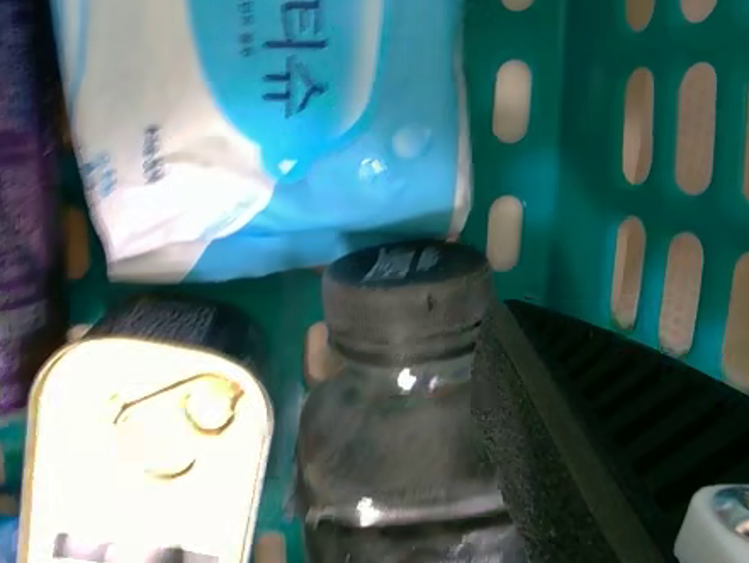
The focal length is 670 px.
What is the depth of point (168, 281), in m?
0.18
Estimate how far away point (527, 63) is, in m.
0.19
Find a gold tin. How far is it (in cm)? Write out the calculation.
Location: (150, 432)
Endpoints: (23, 502), (253, 520)
Apparent span = √((253 - 23)² + (520 - 502)²) = 231 px
True span ≈ 5.9 cm
Depth = focal length · true span / apparent span = 670 · 5.9 / 231 = 17.1 cm
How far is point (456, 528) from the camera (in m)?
0.14
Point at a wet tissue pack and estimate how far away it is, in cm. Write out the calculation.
Location: (259, 16)
Endpoints: (63, 72), (461, 72)
Apparent span = 461 - 63 = 398 px
True span ≈ 9.2 cm
Depth = focal length · true span / apparent span = 670 · 9.2 / 398 = 15.5 cm
